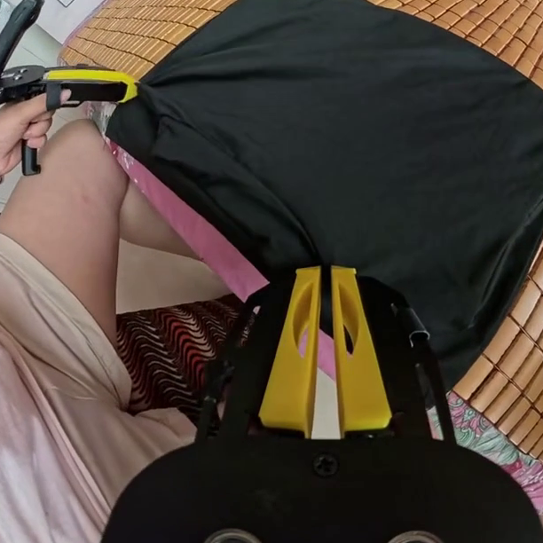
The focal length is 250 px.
Tell me which of the spot at pixel (207, 59) and the spot at pixel (375, 110) is more distant from the lens.
A: the spot at pixel (375, 110)
B: the spot at pixel (207, 59)

B

Is the camera more than 26 cm away from the spot at pixel (466, 220)?
A: No
B: Yes

A

Find the distance between the spot at pixel (467, 172) and the camera.
A: 3.5 cm
B: 14.2 cm
C: 7.0 cm

B

How far back from the lens is the spot at pixel (447, 168)?
A: 61.2 cm
B: 30.0 cm
C: 14.7 cm

C

Camera distance of the spot at pixel (409, 137)?
A: 28.9 cm
B: 15.9 cm
C: 8.7 cm

B

